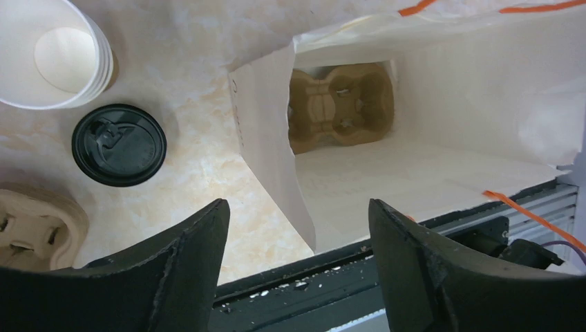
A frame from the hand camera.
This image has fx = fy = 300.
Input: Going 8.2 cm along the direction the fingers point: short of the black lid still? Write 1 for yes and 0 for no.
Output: 1
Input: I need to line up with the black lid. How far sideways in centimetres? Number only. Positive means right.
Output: -20
